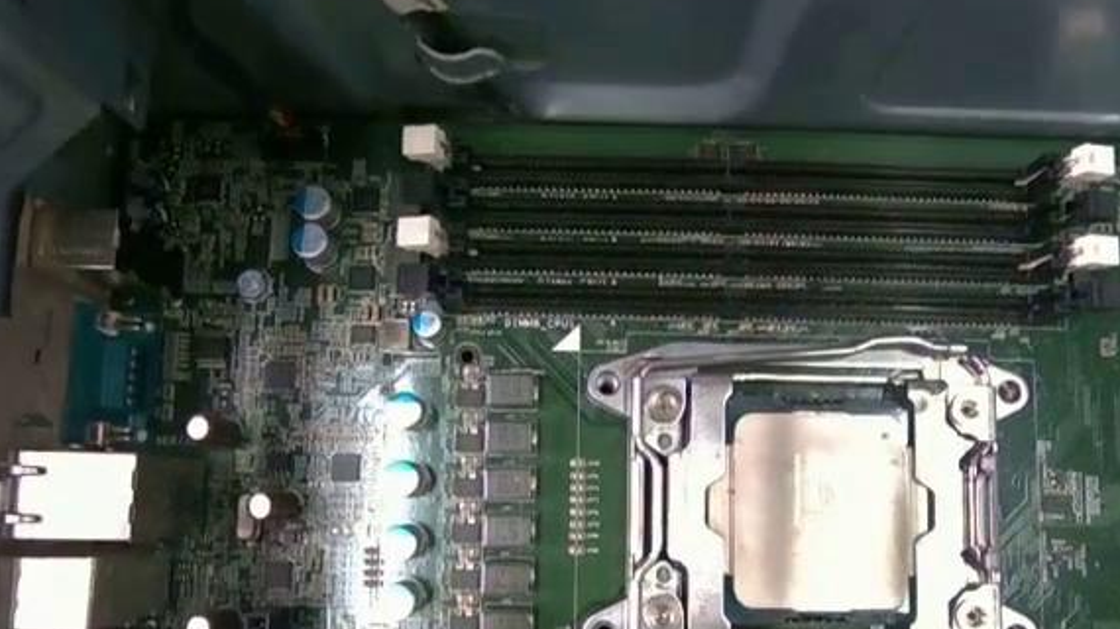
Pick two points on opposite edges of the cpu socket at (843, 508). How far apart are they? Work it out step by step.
True span ≈ 8.3 cm
Edge pixels: (629, 513), (995, 506)
Apparent span = √((995 - 629)² + (513 - 506)²) = 366 px
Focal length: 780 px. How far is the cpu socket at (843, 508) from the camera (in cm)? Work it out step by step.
Depth = focal length × true span / apparent span = 780 × 8.3 / 366 = 17.7 cm
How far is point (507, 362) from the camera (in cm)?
18.2
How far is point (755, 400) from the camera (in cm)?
17.7
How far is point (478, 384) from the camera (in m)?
0.180
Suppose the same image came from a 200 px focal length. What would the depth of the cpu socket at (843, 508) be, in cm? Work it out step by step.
Depth = focal length × true span / apparent span = 200 × 8.3 / 366 = 4.5 cm
